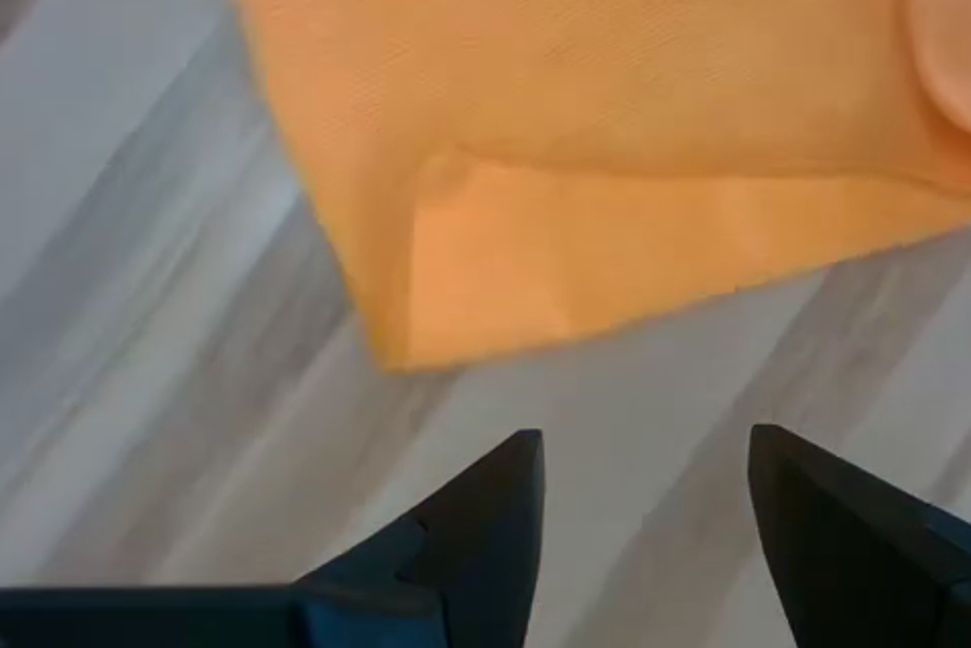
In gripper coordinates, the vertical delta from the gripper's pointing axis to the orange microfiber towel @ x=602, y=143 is 4.2cm up.
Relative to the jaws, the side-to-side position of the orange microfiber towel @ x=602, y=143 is 0.4cm to the left.
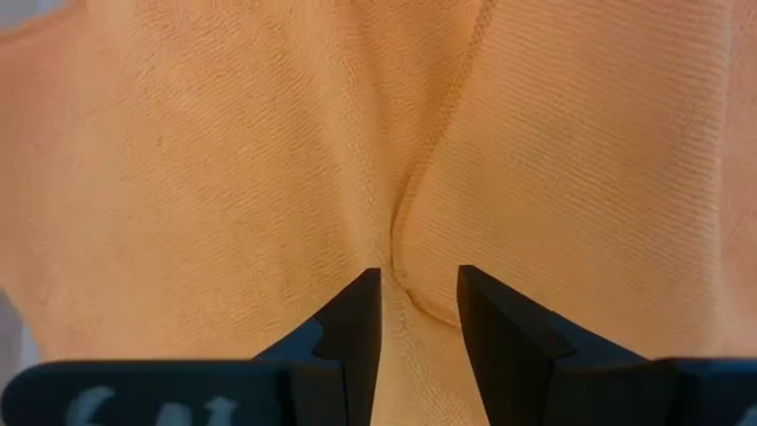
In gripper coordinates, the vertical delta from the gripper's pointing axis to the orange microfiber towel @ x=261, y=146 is 2.9cm up.
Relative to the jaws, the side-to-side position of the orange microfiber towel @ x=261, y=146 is 6.1cm to the left.
